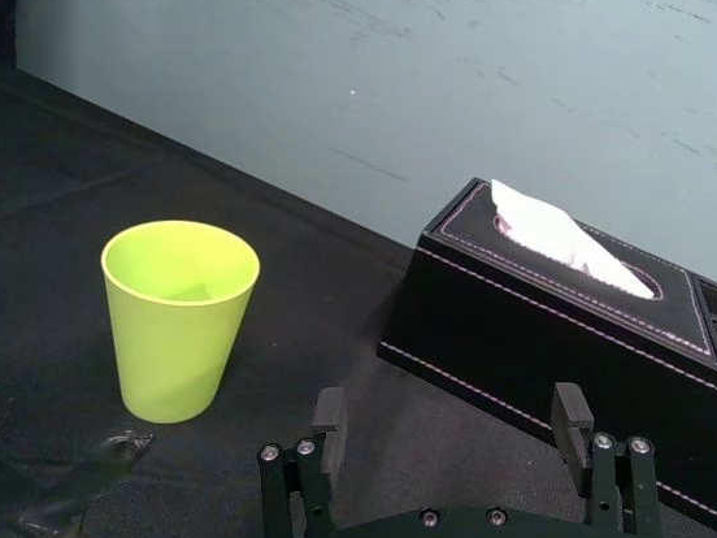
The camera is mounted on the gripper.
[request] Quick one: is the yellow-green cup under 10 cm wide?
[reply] yep
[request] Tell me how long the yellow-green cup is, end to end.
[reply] 9.6 cm
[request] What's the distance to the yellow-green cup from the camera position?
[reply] 20.4 cm
